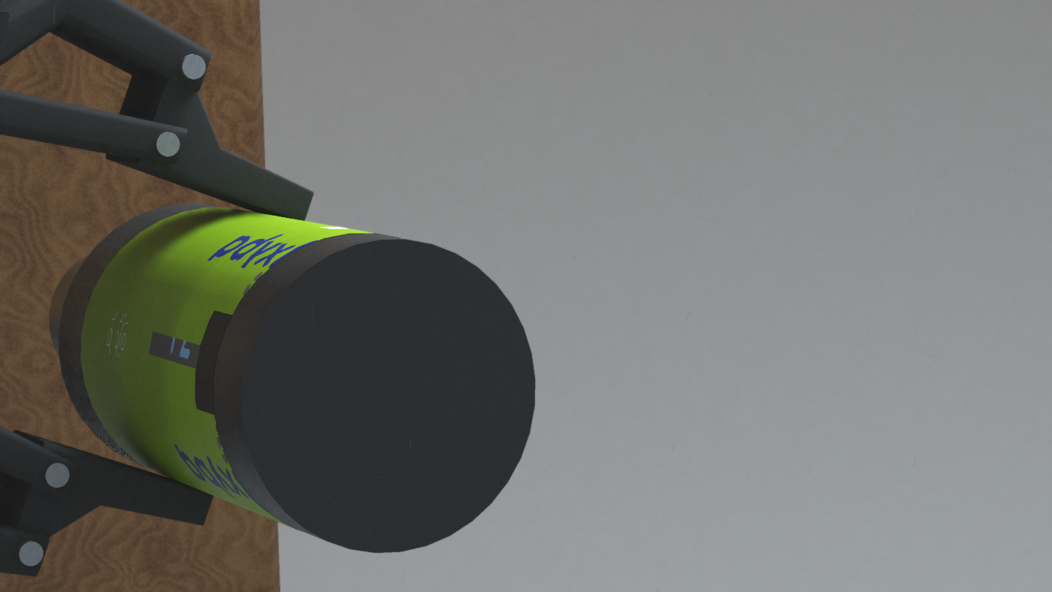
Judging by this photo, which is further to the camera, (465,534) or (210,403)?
(465,534)

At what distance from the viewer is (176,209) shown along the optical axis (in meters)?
0.68

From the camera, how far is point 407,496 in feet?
1.95

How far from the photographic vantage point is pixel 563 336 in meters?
2.43

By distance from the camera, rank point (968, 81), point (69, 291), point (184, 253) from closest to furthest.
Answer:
point (184, 253)
point (69, 291)
point (968, 81)

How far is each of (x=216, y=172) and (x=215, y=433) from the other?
0.07 m

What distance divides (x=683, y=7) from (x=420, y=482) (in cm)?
226.8

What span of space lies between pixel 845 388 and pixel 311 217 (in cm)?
43.4

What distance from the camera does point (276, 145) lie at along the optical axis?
8.692ft

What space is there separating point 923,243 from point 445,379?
1970mm

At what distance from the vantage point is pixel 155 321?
24.72 inches

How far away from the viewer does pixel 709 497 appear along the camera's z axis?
7.459 feet

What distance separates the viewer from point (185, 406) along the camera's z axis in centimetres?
60.9

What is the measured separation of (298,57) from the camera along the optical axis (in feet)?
9.07

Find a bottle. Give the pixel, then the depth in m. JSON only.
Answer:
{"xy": [300, 370], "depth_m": 0.585}

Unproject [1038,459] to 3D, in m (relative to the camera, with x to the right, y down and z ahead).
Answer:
(0.340, 0.108, 2.314)

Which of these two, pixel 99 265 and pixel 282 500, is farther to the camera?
pixel 99 265

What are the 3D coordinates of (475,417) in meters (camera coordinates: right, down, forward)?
(-0.009, 0.021, 0.598)
